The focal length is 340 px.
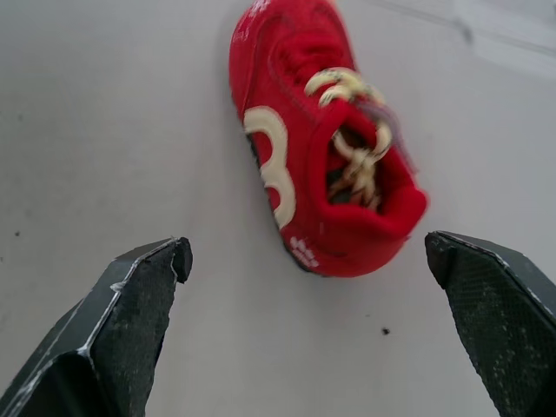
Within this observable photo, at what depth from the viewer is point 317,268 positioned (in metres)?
0.150

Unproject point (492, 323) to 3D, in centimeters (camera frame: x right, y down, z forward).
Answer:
(4.8, 2.5, 7.4)

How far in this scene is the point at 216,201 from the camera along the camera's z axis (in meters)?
0.181

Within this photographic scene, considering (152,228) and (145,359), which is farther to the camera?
(152,228)

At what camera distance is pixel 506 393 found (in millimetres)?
69

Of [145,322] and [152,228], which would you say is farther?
[152,228]

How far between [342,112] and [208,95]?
93 millimetres

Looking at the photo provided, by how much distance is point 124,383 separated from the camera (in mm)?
66

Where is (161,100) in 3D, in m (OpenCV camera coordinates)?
(-0.065, -0.063, 0.191)

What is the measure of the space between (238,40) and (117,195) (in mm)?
102

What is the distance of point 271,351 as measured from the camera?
0.164m

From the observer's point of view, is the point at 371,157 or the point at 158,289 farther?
the point at 371,157

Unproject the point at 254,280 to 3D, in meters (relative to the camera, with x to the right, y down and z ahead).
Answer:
(-0.010, 0.035, 0.174)

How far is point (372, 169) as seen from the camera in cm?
15.0

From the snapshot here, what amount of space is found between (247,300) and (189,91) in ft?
0.400

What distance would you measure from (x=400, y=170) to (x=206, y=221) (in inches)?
3.86

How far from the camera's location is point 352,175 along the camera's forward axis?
14.7 centimetres

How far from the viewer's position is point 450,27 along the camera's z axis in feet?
0.824

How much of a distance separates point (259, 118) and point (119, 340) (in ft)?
0.389

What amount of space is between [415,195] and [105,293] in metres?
0.121

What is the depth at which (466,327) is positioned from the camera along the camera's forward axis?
0.277ft
